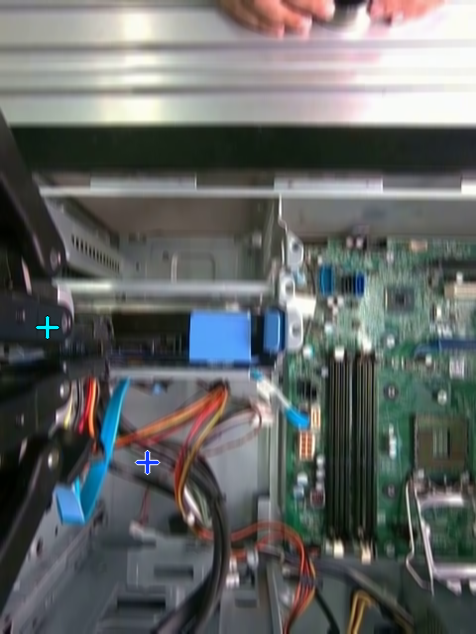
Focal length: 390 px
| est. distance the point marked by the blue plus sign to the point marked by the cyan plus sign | 24.9 centimeters. |
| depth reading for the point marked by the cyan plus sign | 9.8 centimeters. |
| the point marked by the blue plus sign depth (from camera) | 31.8 centimeters. |
